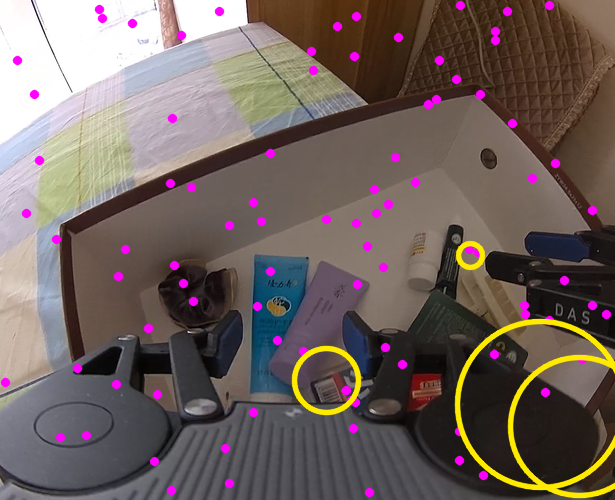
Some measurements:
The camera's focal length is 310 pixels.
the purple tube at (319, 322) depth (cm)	21
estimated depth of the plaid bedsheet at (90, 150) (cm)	33
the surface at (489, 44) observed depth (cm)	48
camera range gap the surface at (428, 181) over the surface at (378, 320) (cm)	6
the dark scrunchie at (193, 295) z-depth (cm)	22
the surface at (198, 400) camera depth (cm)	6
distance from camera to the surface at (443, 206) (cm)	30
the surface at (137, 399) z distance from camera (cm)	6
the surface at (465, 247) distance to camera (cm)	28
